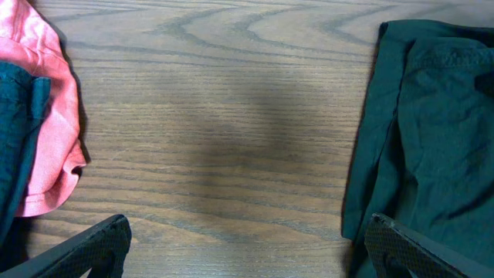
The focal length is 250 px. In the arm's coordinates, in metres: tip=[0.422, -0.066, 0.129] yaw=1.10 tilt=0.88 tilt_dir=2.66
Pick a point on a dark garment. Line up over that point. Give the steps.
Dark garment: pixel (440, 130)
Going straight down, the gripper lands at: (245, 242)
Offset right in the image ≈ 0.198 m
Offset up in the image ≈ 0.107 m
Image right, in the arm's axes = (cos(yaw), sin(yaw)) = (cos(1.10), sin(1.10)) = (0.454, 0.891)
Image up, in the arm's axes = (-sin(yaw), cos(yaw)) = (-0.891, 0.454)
Move = offset right × image right + offset up × image up = 0.198 × (0.454, 0.891) + 0.107 × (-0.891, 0.454) = (-0.005, 0.225) m
Target = tip + move = (0.422, -0.066) + (-0.005, 0.225) = (0.417, 0.159) m
Length of the move = √((-0.005)² + 0.225²) = 0.225 m
Lined up already (within 0.02 m)? 0.225 ≥ 0.02, so no
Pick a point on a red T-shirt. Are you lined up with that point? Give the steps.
Red T-shirt: pixel (63, 112)
Going straight down, the gripper lands at: (245, 242)
Offset right in the image ≈ -0.187 m
Offset up in the image ≈ 0.118 m
Image right, in the arm's axes = (cos(yaw), sin(yaw)) = (cos(1.10), sin(1.10)) = (0.454, 0.891)
Image up, in the arm's axes = (-sin(yaw), cos(yaw)) = (-0.891, 0.454)
Move = offset right × image right + offset up × image up = -0.187 × (0.454, 0.891) + 0.118 × (-0.891, 0.454) = (-0.190, -0.113) m
Target = tip + move = (0.422, -0.066) + (-0.190, -0.113) = (0.232, -0.179) m
Length of the move = √((-0.190)² + (-0.113)²) = 0.221 m
Lined up (within 0.02 m)? 0.221 ≥ 0.02, so no
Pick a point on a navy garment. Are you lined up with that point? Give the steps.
Navy garment: pixel (11, 130)
Going straight down, the gripper lands at: (245, 242)
Offset right in the image ≈ -0.202 m
Offset up in the image ≈ 0.084 m
Image right, in the arm's axes = (cos(yaw), sin(yaw)) = (cos(1.10), sin(1.10)) = (0.454, 0.891)
Image up, in the arm's axes = (-sin(yaw), cos(yaw)) = (-0.891, 0.454)
Move = offset right × image right + offset up × image up = -0.202 × (0.454, 0.891) + 0.084 × (-0.891, 0.454) = (-0.167, -0.142) m
Target = tip + move = (0.422, -0.066) + (-0.167, -0.142) = (0.255, -0.208) m
Length of the move = √((-0.167)² + (-0.142)²) = 0.219 m
Lined up (within 0.02 m)? 0.219 ≥ 0.02, so no
